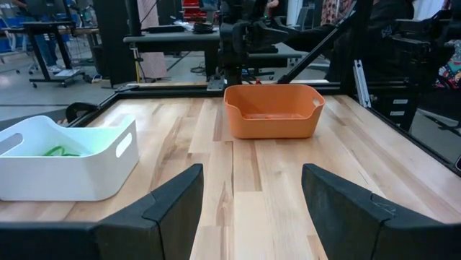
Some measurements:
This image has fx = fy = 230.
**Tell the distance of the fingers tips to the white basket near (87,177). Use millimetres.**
Around 291 millimeters.

